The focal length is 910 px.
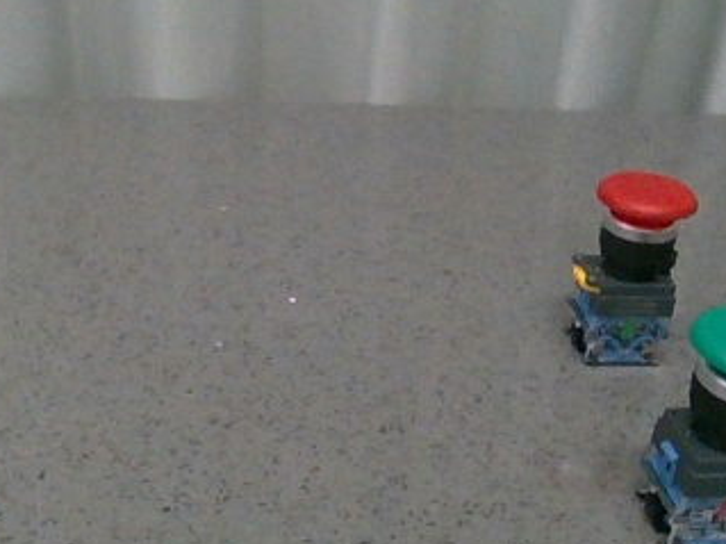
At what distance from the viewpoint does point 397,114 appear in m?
0.68

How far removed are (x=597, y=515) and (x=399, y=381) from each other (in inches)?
3.77

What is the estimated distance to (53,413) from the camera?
0.34 meters

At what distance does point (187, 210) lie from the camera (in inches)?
20.07

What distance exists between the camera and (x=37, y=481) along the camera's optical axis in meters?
0.31

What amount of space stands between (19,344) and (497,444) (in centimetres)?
20.4

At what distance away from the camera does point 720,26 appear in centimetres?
70.2

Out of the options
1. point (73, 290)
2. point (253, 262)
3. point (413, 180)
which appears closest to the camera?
point (73, 290)

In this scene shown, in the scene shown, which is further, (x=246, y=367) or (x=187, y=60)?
(x=187, y=60)

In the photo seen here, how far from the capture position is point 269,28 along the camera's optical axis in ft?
2.23

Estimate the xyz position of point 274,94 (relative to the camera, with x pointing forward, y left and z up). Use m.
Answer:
(0.700, 0.069, 0.137)

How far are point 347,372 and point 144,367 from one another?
0.278 feet

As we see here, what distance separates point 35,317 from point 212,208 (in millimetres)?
143

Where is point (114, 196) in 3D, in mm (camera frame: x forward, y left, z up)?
(520, 145, 44)

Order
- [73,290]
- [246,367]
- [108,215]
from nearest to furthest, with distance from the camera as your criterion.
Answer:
[246,367]
[73,290]
[108,215]

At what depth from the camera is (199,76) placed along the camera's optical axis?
2.199ft

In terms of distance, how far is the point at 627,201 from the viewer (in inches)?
14.52

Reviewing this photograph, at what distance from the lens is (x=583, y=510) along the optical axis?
1.046ft

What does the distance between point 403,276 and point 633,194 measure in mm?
126

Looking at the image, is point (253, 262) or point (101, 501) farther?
point (253, 262)

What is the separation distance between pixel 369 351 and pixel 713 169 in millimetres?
330

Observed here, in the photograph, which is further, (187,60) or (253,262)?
(187,60)

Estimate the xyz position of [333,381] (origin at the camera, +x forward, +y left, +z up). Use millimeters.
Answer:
(374, 13, -45)
